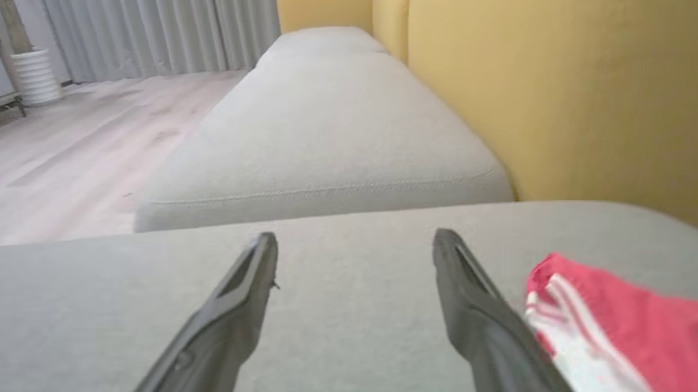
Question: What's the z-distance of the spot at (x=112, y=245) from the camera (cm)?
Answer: Roughly 36 cm.

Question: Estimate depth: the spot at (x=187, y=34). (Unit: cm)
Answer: Roughly 338 cm.

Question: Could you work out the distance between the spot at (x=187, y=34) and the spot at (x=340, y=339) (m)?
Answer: Roughly 3.75 m.

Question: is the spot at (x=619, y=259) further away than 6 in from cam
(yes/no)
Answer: Yes.

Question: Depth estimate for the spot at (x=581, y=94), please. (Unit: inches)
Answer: Roughly 18 in.

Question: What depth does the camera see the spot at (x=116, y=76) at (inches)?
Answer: Roughly 138 in.

